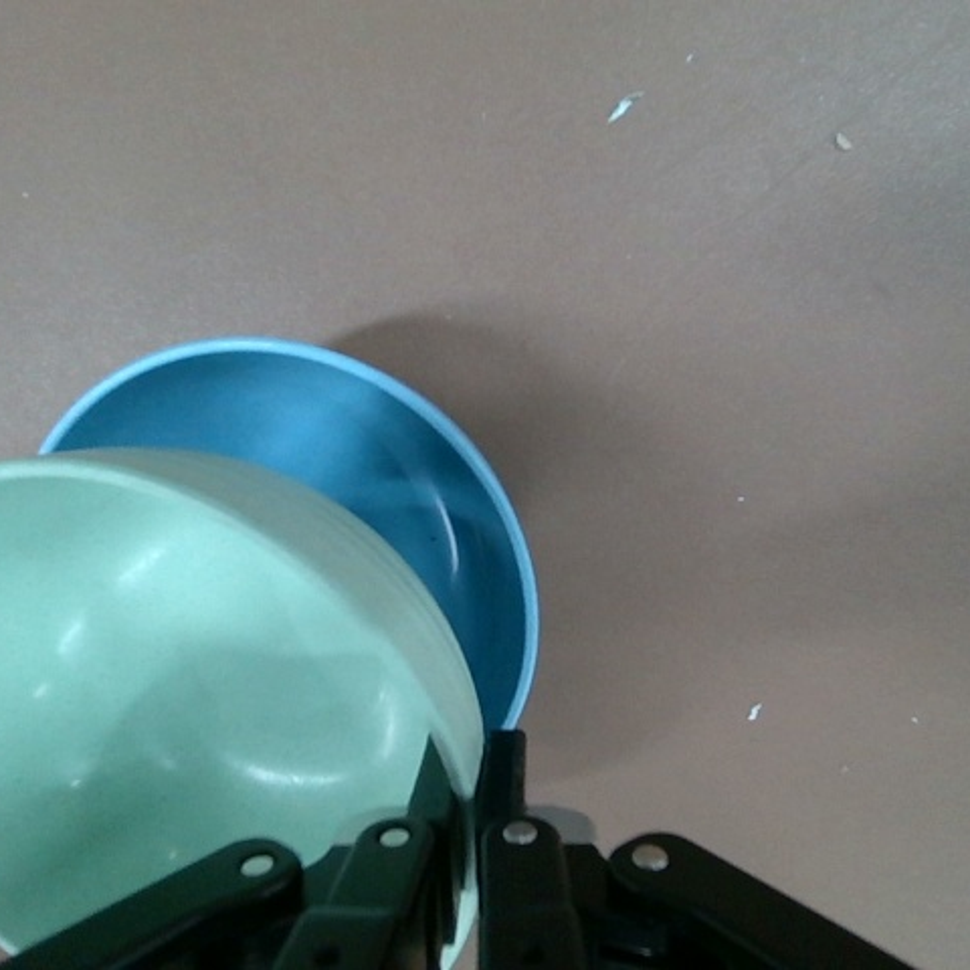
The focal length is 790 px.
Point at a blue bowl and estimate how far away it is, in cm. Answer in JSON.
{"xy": [382, 506], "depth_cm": 22.2}
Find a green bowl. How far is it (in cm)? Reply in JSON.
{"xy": [160, 690], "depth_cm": 17.4}
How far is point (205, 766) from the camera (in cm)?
17.7
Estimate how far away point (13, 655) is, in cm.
15.5
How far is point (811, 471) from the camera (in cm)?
22.6
